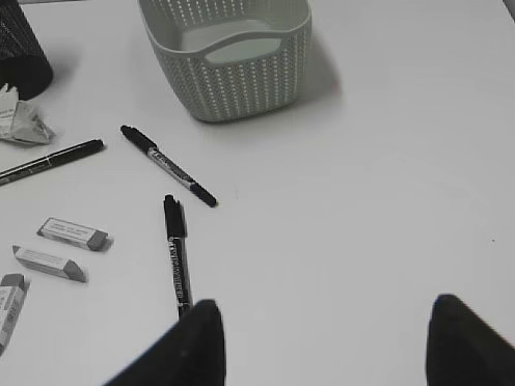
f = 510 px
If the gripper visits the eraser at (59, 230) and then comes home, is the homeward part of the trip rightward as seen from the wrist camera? yes
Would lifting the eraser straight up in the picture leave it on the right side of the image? no
